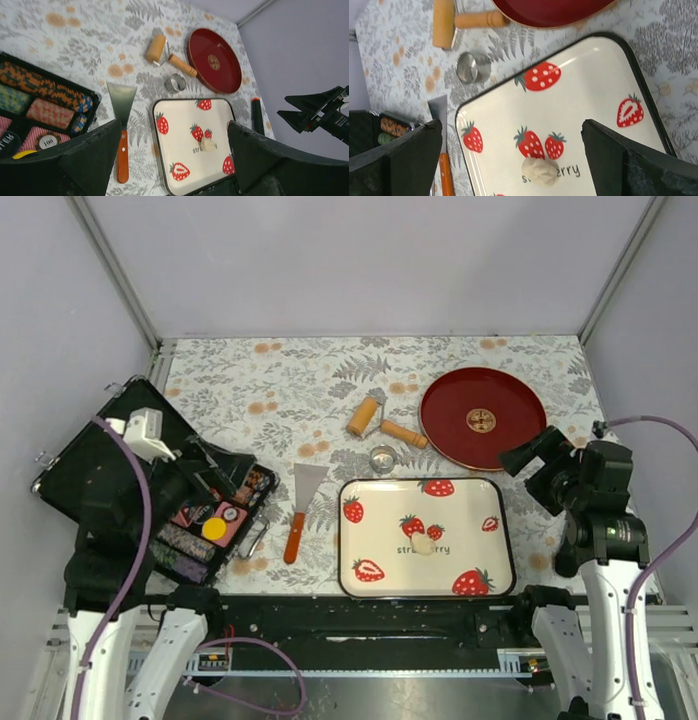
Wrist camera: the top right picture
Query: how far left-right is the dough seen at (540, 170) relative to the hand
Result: right by 3.9 centimeters
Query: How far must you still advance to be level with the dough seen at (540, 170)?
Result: 6.0 centimeters
